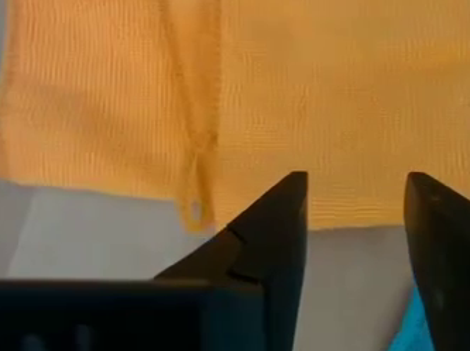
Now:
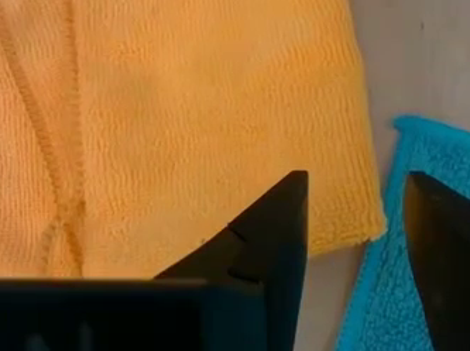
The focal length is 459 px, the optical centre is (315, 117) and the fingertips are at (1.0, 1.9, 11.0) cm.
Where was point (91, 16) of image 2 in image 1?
out of view
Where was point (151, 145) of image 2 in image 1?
[283, 96]
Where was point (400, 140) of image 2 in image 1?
out of view
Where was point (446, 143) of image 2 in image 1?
out of view
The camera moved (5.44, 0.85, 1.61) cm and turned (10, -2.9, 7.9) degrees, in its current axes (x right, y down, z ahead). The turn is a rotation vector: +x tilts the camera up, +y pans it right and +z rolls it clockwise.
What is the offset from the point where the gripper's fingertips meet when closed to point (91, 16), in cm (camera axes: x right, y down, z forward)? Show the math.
In image 1: out of view, so can't triangulate
Depth ≈ 17.6 cm
Right of the camera = (x - centre x) * depth / focal length = (91 - 315) * 17.6 / 459 = -8.6 cm
Down from the camera = (y - centre y) * depth / focal length = (16 - 117) * 17.6 / 459 = -3.9 cm
Offset = (right, down, depth) - fingertips = (-8.6, -3.9, 17.6) - (1.0, 1.9, 11.0) = (-9.6, -5.8, 6.6) cm
Would closing now pinch that exact spot? no
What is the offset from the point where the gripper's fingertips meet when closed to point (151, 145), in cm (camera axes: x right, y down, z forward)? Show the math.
In image 1: (283, 96)
Lens distortion: small
Without the rotation = (283, 96) rotated by (-10, 2.9, -7.9) degrees = (309, 179)
Shift in x = 309 - 151 = 158 px
Pixels from centre = 309 - 315 = -6 px
Depth = (focal length * move right - pixels from centre * move ahead) / shift = (459 * 5.44 - (-6) * 1.61) / 158 = (2496.96 - (-9.66)) / 158 = 2506.62 / 158 = 15.9 cm
Right of the camera = (x - centre x) * depth / focal length = (151 - 315) * 15.9 / 459 = -5.7 cm
Down from the camera = (y - centre y) * depth / focal length = (145 - 117) * 15.9 / 459 = 1.0 cm
Offset = (right, down, depth) - fingertips = (-5.7, 1.0, 15.9) - (1.0, 1.9, 11.0) = (-6.7, -0.9, 4.9) cm
Would closing now pinch that exact spot? no
